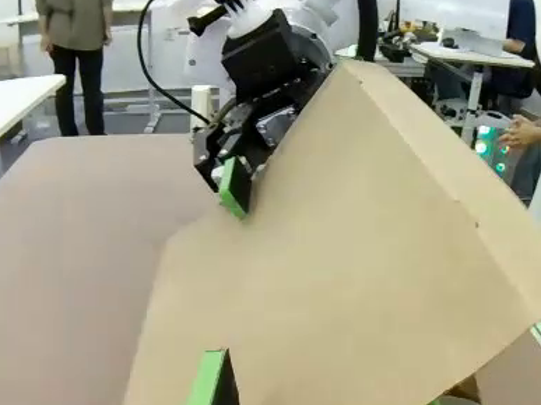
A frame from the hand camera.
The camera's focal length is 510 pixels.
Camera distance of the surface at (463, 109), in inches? 94.3 in
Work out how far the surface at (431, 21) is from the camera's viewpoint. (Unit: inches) 88.8 in
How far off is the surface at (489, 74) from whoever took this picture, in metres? 2.363 m
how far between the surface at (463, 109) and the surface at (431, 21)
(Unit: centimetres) 47.4 cm
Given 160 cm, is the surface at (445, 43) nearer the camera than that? no
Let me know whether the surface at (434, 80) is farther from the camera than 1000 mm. yes
